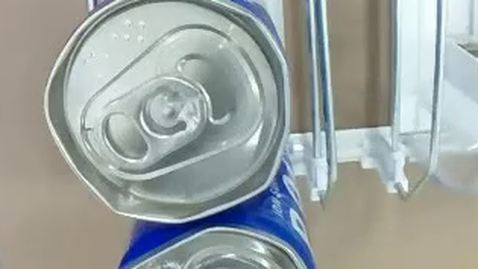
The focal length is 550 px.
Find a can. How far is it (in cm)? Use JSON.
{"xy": [169, 87], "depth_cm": 10.8}
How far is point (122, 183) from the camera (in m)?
0.12
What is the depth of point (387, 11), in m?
0.24
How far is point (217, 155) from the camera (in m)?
0.12
